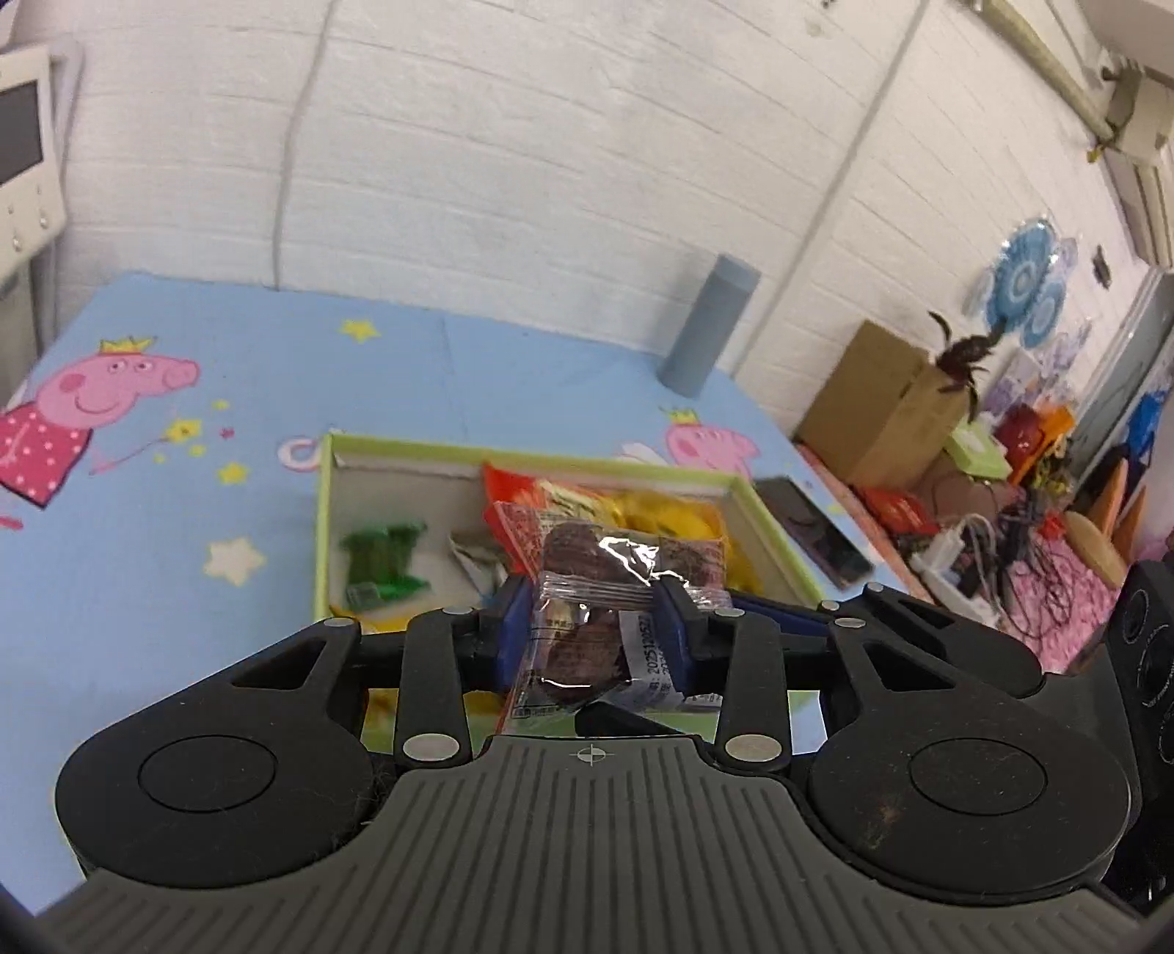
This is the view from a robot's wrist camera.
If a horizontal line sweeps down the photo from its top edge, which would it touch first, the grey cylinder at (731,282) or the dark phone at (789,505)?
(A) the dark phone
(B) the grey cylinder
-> B
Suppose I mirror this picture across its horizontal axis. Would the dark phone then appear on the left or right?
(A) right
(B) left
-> A
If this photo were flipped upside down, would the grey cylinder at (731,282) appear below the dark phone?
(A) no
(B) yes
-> B
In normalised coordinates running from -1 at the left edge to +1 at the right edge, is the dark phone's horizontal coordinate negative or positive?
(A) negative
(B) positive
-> B
